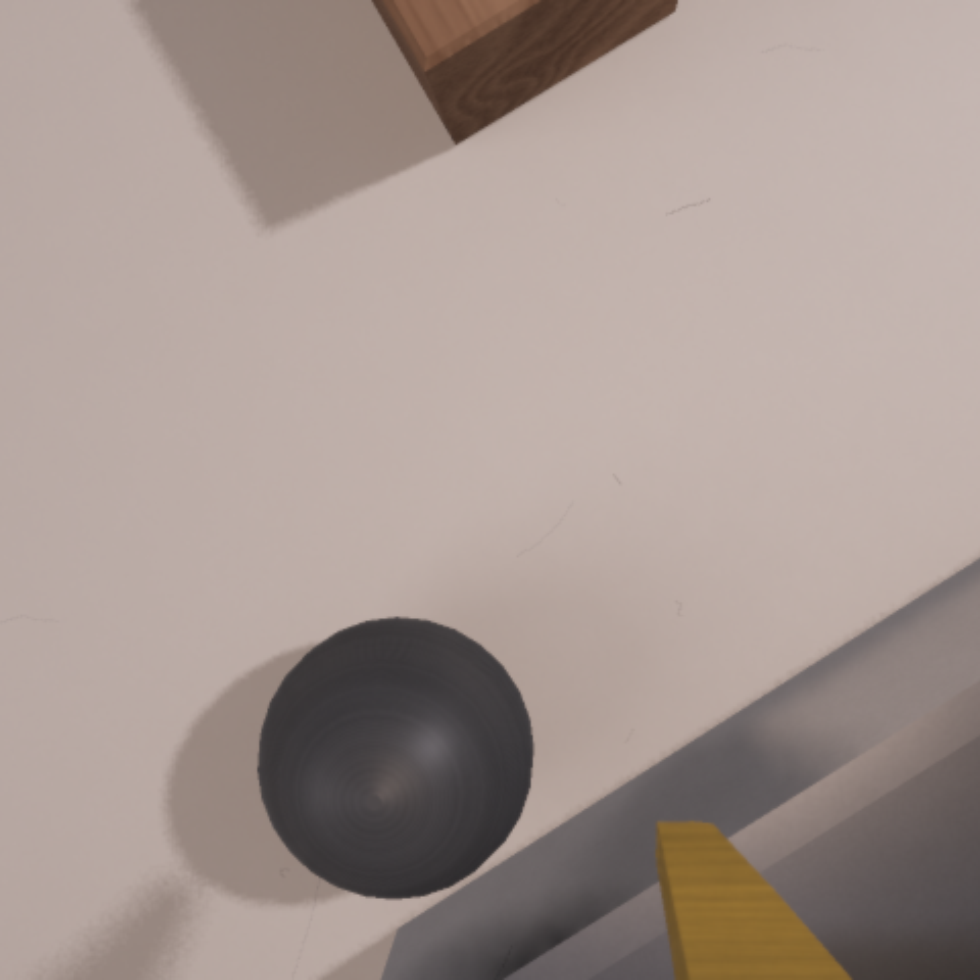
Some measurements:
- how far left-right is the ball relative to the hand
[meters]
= right: 0.004
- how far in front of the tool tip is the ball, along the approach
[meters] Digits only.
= 0.047
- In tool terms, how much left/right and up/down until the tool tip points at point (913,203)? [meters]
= right: 0.082; up: 0.040
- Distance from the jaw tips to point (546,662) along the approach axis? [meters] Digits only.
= 0.085
